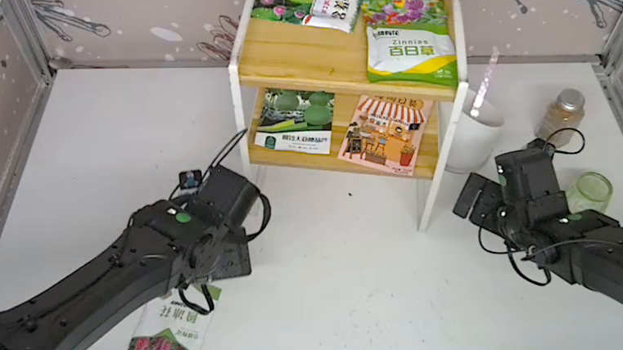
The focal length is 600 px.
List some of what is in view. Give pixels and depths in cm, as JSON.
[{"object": "pink shop picture packet", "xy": [388, 133], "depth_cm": 91.0}, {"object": "dark green lower seed bag", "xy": [300, 123], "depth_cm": 92.9}, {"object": "white cup", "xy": [490, 114], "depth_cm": 102.8}, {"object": "pink straw spoon", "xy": [479, 98], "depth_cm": 103.5}, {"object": "wooden two-tier shelf", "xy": [338, 79], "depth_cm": 75.5}]
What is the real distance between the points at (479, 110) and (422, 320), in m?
0.368
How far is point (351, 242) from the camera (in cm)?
97.1
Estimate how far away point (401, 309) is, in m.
0.900
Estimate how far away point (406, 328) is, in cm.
88.4
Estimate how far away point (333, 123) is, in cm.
93.0
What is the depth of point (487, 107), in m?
1.034
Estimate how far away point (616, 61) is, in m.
1.247
